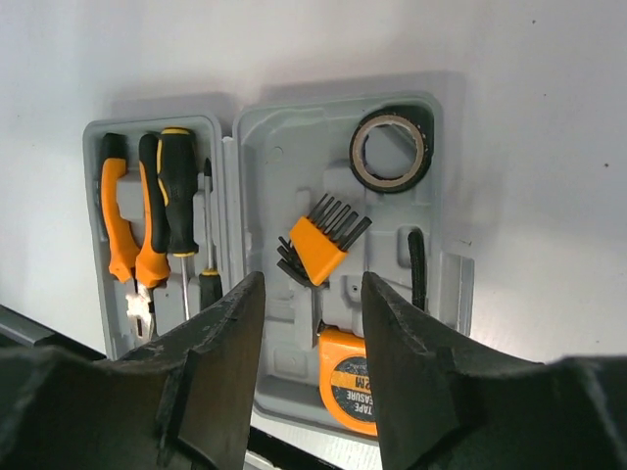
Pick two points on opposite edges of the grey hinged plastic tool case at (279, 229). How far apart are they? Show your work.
Actual size ~ 20.1 cm
Edge pixels: (269, 106), (297, 423)
Size in pixels = sqrt((297 - 269)**2 + (423 - 106)**2) = 318 px
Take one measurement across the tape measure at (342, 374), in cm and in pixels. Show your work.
Actual size ~ 5.9 cm
Edge pixels: (337, 330), (350, 428)
Size in pixels = sqrt((350 - 337)**2 + (428 - 330)**2) = 99 px
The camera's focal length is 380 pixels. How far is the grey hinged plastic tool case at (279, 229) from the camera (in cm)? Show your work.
Depth = focal length * actual size / size in pixels = 380 * 20.1 / 318 = 24.0 cm
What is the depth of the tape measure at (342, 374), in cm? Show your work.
Depth = focal length * actual size / size in pixels = 380 * 5.9 / 99 = 22.6 cm
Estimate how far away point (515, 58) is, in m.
0.190
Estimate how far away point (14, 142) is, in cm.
33.7
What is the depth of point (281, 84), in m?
0.237
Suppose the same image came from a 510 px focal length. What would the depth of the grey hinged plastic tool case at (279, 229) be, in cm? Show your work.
Depth = focal length * actual size / size in pixels = 510 * 20.1 / 318 = 32.2 cm
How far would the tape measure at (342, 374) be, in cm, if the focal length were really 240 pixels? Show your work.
Depth = focal length * actual size / size in pixels = 240 * 5.9 / 99 = 14.3 cm
